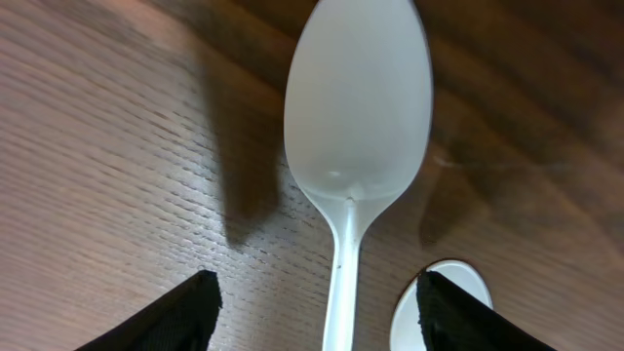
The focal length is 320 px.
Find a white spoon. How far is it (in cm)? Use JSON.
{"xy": [358, 91], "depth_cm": 8.3}
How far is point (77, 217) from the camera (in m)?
0.106
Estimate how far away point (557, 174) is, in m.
0.092
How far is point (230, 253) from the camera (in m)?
0.111
